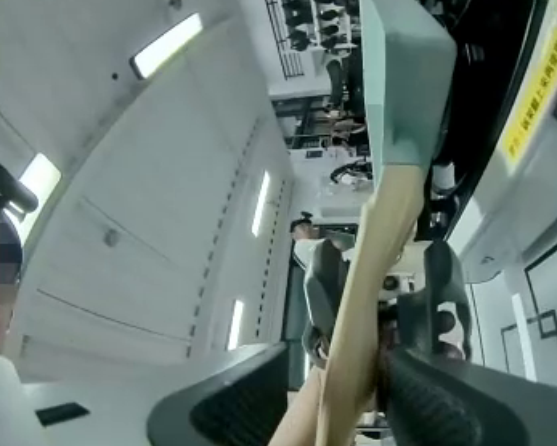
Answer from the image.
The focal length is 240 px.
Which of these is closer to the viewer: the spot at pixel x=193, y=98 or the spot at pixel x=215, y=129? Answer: spot at pixel x=193, y=98
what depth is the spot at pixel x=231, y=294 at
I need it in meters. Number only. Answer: 3.31
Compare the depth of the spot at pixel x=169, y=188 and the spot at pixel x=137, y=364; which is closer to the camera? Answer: spot at pixel x=137, y=364
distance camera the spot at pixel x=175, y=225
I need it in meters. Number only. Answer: 2.64
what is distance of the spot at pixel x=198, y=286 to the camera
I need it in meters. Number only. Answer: 2.91
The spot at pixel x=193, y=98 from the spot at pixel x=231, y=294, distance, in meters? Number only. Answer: 2.56
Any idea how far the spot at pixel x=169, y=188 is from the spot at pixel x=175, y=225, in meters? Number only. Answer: 0.39
